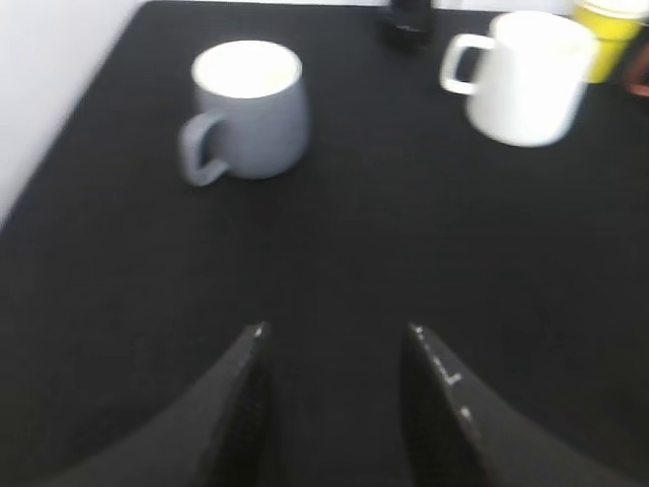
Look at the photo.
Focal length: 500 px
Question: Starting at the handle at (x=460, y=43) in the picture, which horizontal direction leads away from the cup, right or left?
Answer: right

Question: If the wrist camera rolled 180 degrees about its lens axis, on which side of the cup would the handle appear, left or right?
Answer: left

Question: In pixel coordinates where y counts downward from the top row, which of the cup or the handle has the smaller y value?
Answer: the handle

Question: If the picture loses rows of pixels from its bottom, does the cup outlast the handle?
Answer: no

